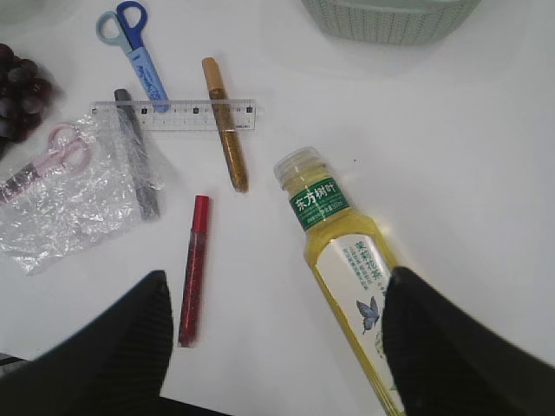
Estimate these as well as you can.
| the bottle camera range (mm) | 298 |
| jaws-to-blue scissors translation (mm) | left 135, up 33, forward 350 |
| end effector tip to the red glitter glue pen distance (mm) | 262 |
